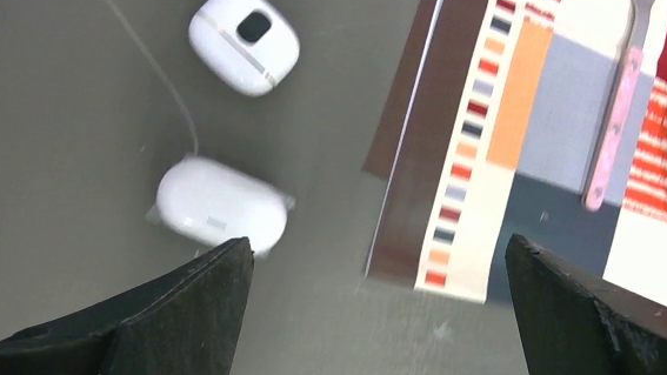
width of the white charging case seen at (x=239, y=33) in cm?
about 5.3 centimetres
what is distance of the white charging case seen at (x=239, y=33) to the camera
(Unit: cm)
about 23.3 centimetres
